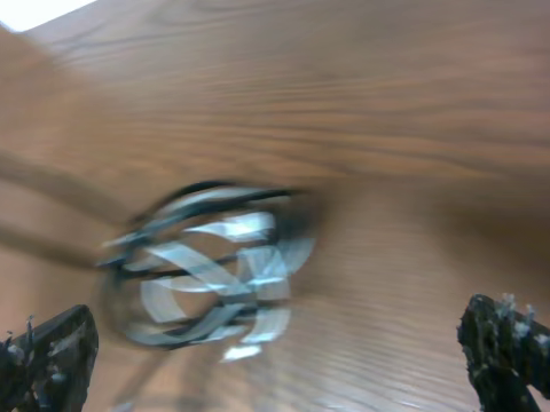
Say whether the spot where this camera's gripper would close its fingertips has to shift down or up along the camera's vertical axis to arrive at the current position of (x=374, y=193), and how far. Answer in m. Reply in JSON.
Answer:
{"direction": "up", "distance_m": 0.043}

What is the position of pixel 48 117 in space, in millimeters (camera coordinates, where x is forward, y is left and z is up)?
(583, 361, 142)

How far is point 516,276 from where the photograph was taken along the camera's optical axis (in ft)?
0.674

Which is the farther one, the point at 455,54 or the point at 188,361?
the point at 188,361

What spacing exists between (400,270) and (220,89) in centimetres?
26.3

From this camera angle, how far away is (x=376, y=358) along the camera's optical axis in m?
0.226

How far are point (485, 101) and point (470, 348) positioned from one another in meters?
0.214

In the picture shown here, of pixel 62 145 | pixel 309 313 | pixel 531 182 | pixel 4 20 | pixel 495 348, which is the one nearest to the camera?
pixel 495 348

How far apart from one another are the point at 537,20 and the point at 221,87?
27.2 cm

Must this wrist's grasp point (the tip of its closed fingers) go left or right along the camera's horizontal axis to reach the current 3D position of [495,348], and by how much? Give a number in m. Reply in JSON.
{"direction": "right", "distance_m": 0.048}

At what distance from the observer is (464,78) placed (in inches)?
10.24

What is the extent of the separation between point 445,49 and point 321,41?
0.112m

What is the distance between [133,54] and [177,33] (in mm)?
82

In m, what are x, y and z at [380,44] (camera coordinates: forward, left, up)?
(0.307, -0.088, 0.134)

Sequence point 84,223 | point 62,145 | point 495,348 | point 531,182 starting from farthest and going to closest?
point 62,145
point 84,223
point 531,182
point 495,348

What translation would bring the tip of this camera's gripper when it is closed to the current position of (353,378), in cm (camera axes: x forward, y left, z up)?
(13.4, -5.0, -7.1)

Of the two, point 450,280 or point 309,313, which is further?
point 309,313

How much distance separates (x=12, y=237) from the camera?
1.654ft

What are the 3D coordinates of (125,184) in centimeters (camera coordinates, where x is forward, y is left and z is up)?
(41.5, 16.8, 2.4)

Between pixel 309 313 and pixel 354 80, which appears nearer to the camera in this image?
pixel 309 313

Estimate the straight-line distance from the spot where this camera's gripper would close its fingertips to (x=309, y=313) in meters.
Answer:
0.169

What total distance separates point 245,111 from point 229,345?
0.694 feet

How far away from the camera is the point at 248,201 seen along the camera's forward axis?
12.51 inches

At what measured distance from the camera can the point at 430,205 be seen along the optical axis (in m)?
0.242

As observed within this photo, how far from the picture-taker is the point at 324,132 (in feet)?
0.997

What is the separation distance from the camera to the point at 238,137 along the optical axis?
35.1 centimetres

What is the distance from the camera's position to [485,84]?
0.251 m
